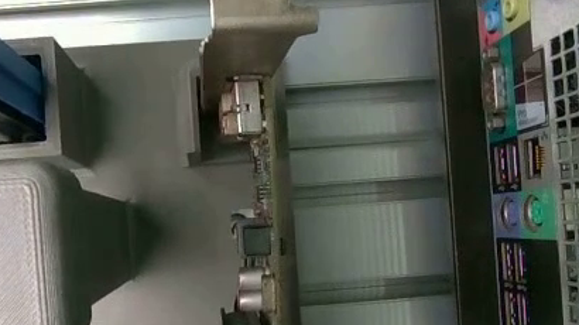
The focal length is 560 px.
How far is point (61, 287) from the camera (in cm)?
7.9
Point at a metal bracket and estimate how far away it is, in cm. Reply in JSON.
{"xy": [257, 24], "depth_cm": 9.9}
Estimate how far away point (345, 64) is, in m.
0.222
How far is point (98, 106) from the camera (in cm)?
21.5
